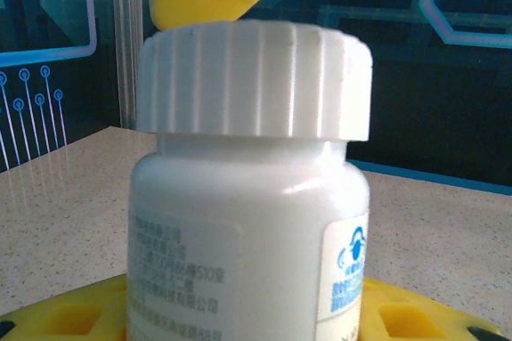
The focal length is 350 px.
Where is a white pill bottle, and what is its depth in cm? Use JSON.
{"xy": [245, 242], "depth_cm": 4.6}
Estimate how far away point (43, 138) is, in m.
0.54
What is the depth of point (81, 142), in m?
0.60
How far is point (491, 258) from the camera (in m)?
0.36
